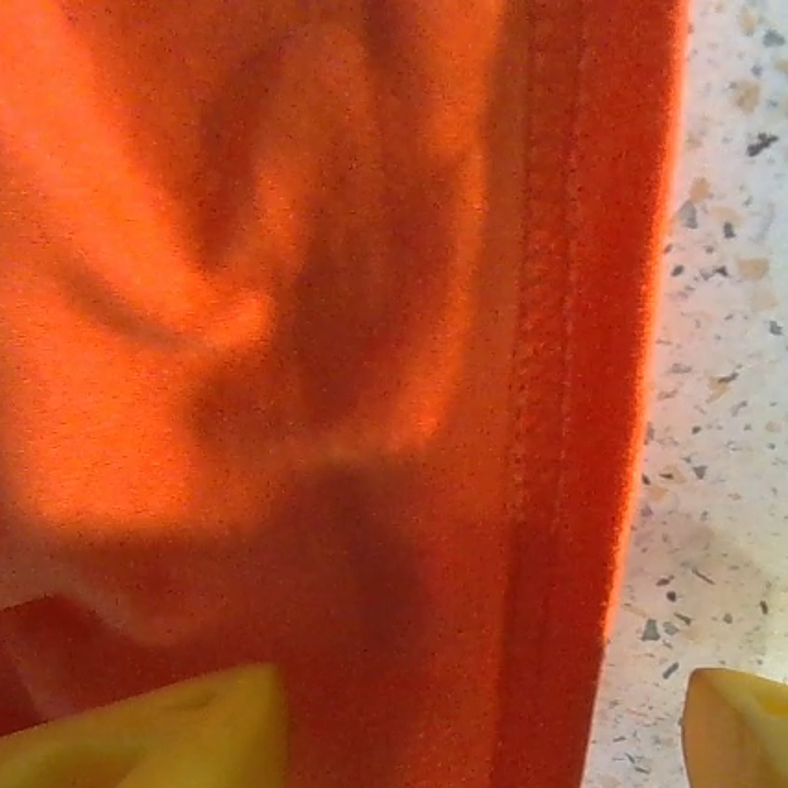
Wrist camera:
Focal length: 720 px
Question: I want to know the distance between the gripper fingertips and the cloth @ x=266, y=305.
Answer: Estimated at 2.3in.

